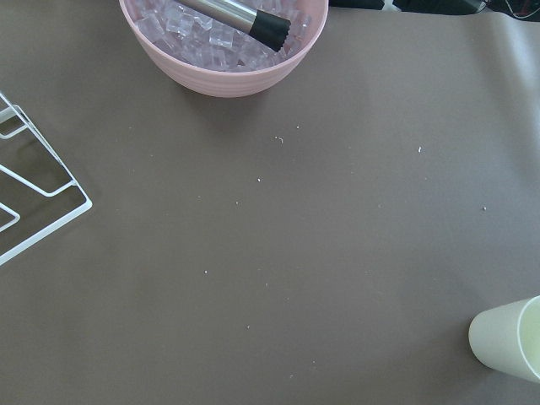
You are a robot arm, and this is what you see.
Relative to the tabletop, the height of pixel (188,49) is 4.9 cm.
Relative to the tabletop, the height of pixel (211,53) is 4.8 cm.
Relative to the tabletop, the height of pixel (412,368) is 0.0 cm.
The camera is 38.6 cm above the tabletop.
